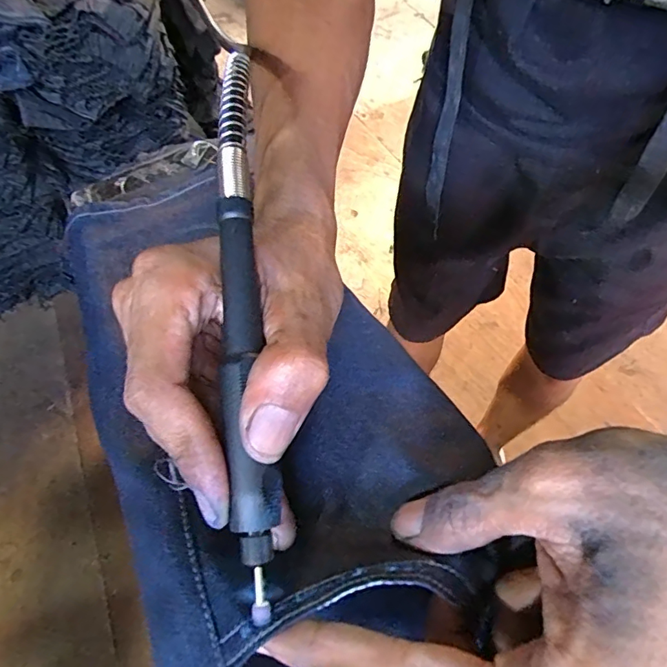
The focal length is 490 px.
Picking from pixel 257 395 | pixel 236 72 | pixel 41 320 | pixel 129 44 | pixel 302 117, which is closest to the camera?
pixel 257 395

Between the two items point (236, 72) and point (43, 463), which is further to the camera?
point (43, 463)

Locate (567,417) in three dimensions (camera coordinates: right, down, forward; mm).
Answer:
(567, 205, 1184)

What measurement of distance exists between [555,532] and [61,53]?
1.385 m

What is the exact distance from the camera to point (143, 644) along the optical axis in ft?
3.134

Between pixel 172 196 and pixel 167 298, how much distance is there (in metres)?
0.185

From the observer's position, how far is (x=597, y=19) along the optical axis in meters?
0.339

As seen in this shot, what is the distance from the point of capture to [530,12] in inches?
14.18

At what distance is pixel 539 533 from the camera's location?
146 mm

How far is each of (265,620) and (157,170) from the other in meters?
0.304

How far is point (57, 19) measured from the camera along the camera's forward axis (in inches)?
42.61

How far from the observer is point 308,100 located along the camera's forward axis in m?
0.268

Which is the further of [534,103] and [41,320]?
[41,320]

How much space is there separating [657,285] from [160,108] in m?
1.344

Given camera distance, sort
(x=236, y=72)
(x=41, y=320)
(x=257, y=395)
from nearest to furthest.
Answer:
(x=257, y=395) → (x=236, y=72) → (x=41, y=320)

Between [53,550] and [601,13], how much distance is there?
1321 mm

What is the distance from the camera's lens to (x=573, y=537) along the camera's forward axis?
13.8cm

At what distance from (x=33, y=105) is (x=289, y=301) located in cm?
132.6

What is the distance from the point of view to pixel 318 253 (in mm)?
209

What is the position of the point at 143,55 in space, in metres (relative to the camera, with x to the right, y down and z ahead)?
(-0.473, -0.694, 1.216)

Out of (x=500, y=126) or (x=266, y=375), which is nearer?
(x=266, y=375)

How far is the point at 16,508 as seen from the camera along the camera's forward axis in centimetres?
121.8

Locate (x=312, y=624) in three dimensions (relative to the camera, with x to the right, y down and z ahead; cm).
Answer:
(-0.7, 9.4, 15.8)
